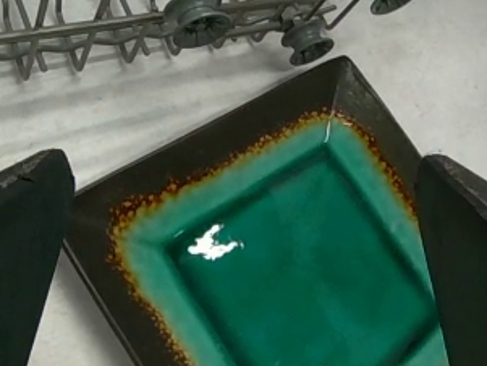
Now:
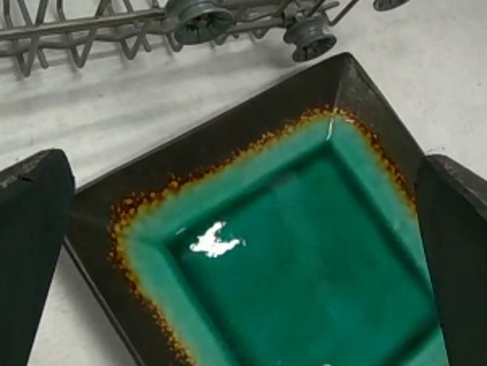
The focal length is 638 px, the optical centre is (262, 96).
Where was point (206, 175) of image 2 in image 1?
[204, 178]
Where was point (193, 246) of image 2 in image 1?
[191, 249]
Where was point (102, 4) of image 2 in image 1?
[101, 7]
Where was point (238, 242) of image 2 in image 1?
[236, 244]
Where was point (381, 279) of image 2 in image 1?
[378, 281]
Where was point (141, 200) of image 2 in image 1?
[140, 202]
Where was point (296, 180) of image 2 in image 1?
[294, 183]
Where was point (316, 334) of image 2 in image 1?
[314, 336]
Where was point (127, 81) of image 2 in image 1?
[125, 85]
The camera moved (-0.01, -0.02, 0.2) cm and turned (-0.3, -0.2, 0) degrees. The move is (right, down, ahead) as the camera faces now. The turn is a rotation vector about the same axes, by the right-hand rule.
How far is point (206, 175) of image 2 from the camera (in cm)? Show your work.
Same point in image 1: (204, 178)
Lens distortion: small
Without the rotation = (204, 178) rotated by (0.3, 0.2, 0) degrees = (206, 175)
Shift in x = 206 − 206 = 0 px, too small to triangulate
Depth ≈ 33.5 cm
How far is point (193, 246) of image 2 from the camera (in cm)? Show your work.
Same point in image 1: (191, 249)
Lens distortion: small
Without the rotation = (191, 249) rotated by (0.3, 0.2, 0) degrees = (193, 245)
Shift in y = 245 − 246 = -1 px, too small to triangulate
Depth ≈ 31.8 cm
